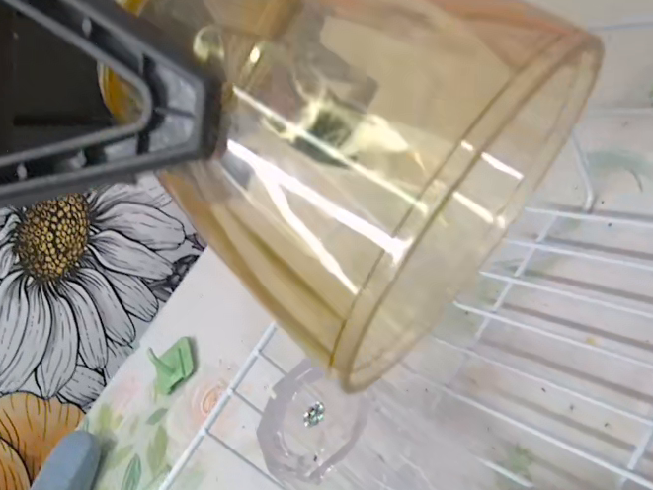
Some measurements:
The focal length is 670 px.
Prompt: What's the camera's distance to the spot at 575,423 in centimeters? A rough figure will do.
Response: 37

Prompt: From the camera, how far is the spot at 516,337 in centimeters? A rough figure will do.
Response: 42

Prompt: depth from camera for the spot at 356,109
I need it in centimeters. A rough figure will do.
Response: 13

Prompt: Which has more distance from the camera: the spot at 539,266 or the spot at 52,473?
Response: spot at 52,473

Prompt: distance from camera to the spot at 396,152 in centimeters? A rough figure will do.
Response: 12

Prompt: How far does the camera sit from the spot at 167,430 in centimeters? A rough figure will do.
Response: 58

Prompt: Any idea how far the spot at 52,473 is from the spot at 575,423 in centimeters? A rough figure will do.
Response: 46

